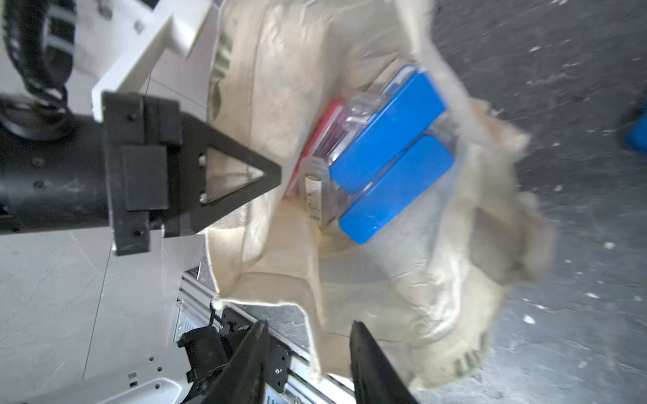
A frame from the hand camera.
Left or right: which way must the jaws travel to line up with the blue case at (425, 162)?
right
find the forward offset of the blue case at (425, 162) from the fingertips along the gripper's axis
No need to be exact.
8 inches
